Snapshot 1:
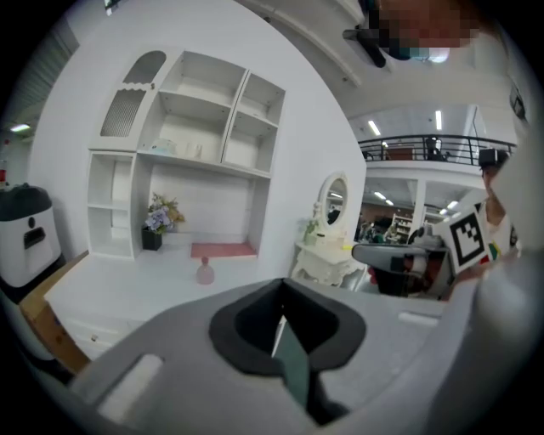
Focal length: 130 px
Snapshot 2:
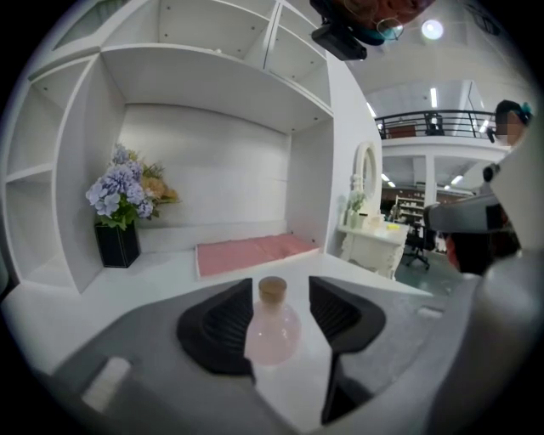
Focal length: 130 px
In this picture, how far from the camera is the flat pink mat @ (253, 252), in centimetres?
The distance between the lens and the flat pink mat @ (253, 252) is 39.7 cm.

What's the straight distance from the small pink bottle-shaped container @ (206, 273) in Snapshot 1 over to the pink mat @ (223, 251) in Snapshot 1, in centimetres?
The Euclidean distance from the small pink bottle-shaped container @ (206, 273) in Snapshot 1 to the pink mat @ (223, 251) in Snapshot 1 measures 31.1 cm.

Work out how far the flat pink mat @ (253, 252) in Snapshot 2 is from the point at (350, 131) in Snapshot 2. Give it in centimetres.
The straight-line distance between the flat pink mat @ (253, 252) in Snapshot 2 and the point at (350, 131) in Snapshot 2 is 120.4 cm.

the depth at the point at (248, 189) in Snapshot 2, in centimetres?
The range from the camera to the point at (248, 189) in Snapshot 2 is 50.5 cm.

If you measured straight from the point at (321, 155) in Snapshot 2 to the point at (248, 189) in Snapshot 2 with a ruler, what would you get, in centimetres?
The segment joining the point at (321, 155) in Snapshot 2 and the point at (248, 189) in Snapshot 2 has a length of 31.0 cm.

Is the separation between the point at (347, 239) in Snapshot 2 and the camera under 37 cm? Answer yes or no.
no

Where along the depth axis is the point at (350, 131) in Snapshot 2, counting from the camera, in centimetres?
The point at (350, 131) in Snapshot 2 has a depth from the camera of 87.9 cm.

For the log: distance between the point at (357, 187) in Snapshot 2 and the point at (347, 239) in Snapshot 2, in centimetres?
distance from the point at (357, 187) in Snapshot 2 to the point at (347, 239) in Snapshot 2 is roughly 46.2 cm

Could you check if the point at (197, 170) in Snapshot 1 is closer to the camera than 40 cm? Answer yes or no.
no

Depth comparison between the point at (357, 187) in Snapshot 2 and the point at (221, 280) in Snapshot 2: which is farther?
Out of the point at (357, 187) in Snapshot 2 and the point at (221, 280) in Snapshot 2, the one further from the camera is the point at (357, 187) in Snapshot 2.

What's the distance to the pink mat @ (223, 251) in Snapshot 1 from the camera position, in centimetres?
The estimated depth of the pink mat @ (223, 251) in Snapshot 1 from the camera is 77.0 cm.

